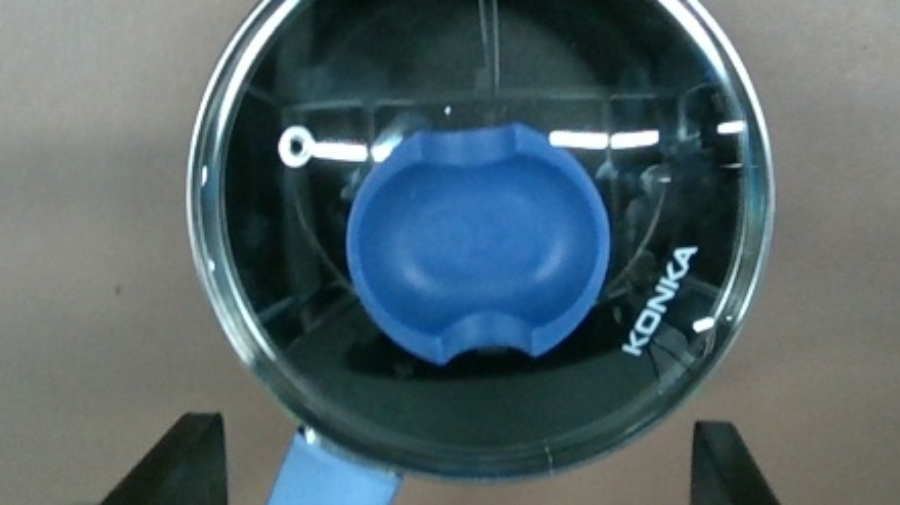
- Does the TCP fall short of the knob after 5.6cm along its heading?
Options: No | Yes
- No
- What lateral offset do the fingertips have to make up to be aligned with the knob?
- 0.3cm right
